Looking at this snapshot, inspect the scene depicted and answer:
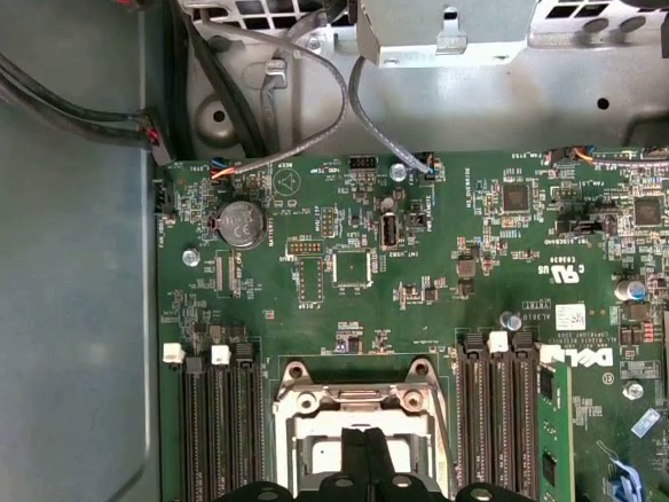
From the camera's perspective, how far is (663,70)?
213 millimetres

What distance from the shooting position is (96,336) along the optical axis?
163 mm

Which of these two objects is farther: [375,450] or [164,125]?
[164,125]

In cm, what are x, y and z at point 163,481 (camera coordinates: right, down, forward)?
(-7.7, 10.4, 20.2)

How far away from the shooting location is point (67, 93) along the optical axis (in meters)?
0.15

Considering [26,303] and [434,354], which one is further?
[434,354]

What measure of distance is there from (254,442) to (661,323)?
0.19 m

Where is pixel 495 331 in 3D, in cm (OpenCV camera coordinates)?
(6.5, 3.2, 18.1)

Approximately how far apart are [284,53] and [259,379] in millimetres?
156

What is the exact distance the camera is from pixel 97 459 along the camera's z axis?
159 millimetres

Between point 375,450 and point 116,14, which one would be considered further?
point 116,14

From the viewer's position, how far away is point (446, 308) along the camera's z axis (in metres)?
0.20

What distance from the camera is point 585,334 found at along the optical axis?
0.20 metres

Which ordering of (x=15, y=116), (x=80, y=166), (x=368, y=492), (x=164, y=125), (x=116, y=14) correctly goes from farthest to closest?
(x=164, y=125)
(x=116, y=14)
(x=80, y=166)
(x=15, y=116)
(x=368, y=492)

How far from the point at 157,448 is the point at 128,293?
73 mm

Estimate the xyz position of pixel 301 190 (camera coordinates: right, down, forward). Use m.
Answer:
(-0.015, -0.027, 0.205)

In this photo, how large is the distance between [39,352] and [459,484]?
171 mm

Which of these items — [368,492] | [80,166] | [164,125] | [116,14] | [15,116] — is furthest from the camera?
[164,125]

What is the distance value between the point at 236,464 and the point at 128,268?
3.85 inches

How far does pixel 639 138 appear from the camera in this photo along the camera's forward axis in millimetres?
213

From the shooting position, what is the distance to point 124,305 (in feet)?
0.60

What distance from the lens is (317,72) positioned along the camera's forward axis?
0.22m

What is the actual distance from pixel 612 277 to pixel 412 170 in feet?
0.33
